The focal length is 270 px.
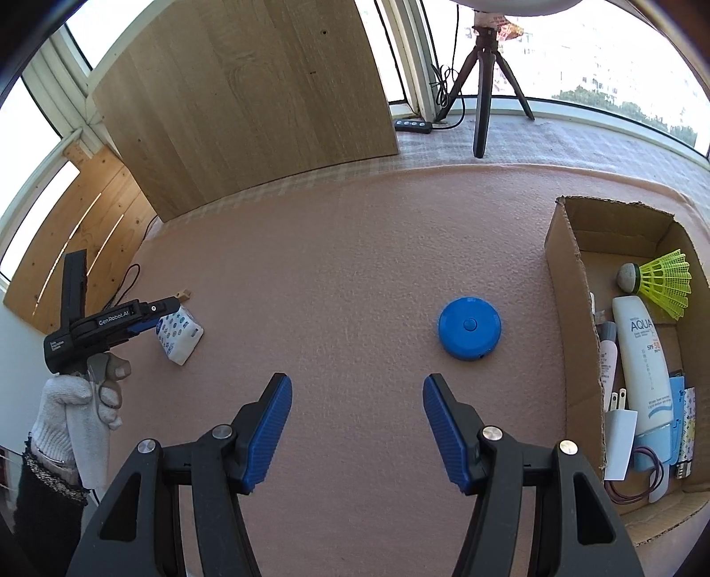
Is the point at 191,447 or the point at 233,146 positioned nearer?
the point at 191,447

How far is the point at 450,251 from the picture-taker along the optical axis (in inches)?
9.63

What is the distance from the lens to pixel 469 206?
264mm

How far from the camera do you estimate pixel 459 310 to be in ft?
0.665

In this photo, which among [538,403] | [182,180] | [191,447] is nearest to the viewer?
[191,447]

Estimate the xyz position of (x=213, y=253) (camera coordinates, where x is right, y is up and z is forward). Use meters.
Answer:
(-0.214, 0.083, 0.367)

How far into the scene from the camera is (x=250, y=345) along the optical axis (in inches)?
10.39

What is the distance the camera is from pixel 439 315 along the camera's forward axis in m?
0.219

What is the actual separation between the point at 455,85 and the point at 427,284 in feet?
1.077

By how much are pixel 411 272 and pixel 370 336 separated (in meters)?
0.071

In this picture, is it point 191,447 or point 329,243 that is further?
point 329,243

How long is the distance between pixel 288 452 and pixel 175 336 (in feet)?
0.622

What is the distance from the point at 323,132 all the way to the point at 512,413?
1.330 ft

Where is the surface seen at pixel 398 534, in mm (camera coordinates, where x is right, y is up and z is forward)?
(30, -163, 147)

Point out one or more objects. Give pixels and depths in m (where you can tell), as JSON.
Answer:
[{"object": "white sunscreen bottle", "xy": [643, 360]}, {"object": "cardboard box", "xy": [572, 284], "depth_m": 0.150}, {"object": "white plug", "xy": [618, 440]}, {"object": "yellow shuttlecock", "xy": [660, 284]}]

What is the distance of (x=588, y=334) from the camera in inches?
4.88

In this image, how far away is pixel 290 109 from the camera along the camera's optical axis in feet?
1.011

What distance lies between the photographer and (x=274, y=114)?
0.315 metres
